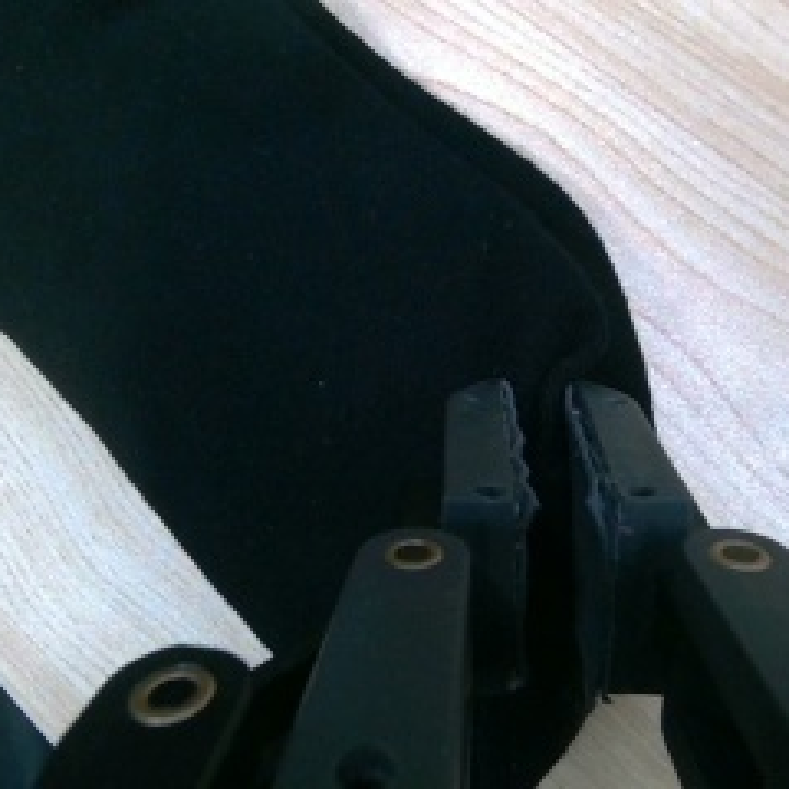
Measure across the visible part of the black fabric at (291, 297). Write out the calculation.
Actual size ≈ 8.5 cm
Edge pixels: (123, 462), (466, 126)
Size in the image = √((466 - 123)² + (462 - 126)²) = 480 px
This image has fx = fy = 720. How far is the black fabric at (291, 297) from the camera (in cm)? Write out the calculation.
Distance = focal length × actual size / size in the image = 720 × 8.5 / 480 = 12.8 cm
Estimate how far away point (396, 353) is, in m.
0.12
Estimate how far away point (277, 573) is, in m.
0.12
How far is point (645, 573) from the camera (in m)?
0.07
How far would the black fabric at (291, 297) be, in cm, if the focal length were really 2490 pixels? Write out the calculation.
Distance = focal length × actual size / size in the image = 2490 × 8.5 / 480 = 44.1 cm
